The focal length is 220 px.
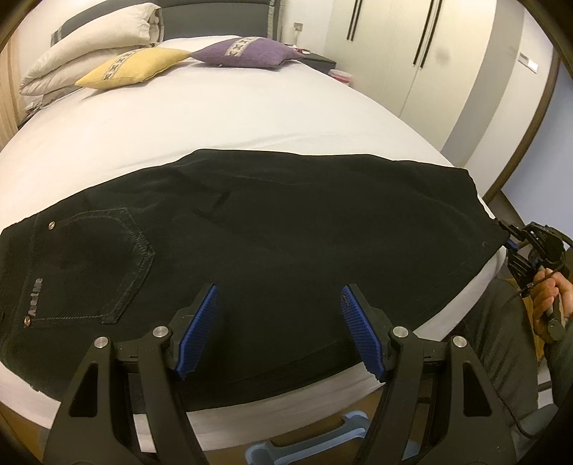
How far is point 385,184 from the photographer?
0.877ft

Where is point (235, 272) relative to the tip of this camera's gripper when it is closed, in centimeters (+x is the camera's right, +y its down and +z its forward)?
(-3.7, -0.3, 4.5)

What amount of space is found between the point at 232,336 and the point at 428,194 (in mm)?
317

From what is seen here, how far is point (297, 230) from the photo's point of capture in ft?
0.682

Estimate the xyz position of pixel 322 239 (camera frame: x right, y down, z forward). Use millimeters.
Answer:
(39, 5, 207)

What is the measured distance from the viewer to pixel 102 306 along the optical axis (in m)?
0.139

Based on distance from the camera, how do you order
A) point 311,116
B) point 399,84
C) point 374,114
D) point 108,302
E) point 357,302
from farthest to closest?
point 399,84 > point 374,114 > point 311,116 > point 108,302 > point 357,302

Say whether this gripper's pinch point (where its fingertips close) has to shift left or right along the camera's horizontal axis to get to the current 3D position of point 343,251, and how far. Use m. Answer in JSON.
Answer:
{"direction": "right", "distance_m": 0.059}

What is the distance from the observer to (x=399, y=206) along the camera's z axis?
0.251 metres

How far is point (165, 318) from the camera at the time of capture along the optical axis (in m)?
0.147

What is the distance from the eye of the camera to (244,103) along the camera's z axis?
1.486ft

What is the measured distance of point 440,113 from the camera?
107.6 centimetres

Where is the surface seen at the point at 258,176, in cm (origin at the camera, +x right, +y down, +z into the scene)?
(-2.5, -6.3, 23.7)

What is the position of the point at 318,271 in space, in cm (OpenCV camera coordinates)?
(3.2, 3.2, 18.7)

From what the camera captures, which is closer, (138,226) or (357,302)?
(357,302)

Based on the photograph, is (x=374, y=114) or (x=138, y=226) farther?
(x=374, y=114)

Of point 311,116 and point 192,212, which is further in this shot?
point 311,116

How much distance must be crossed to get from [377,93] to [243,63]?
1.387m

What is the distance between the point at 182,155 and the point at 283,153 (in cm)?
15.6

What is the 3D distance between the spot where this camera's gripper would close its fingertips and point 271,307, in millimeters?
42

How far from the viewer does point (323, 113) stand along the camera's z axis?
47.3 centimetres

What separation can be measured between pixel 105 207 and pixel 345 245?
0.882 feet

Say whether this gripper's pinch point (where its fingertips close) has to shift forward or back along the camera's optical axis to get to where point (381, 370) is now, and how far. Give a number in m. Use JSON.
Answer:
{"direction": "back", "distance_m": 0.069}

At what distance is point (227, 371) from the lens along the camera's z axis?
134 mm

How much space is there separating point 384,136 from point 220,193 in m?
0.439

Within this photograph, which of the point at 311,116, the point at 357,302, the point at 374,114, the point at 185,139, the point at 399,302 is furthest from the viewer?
the point at 374,114

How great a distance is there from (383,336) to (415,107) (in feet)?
5.998
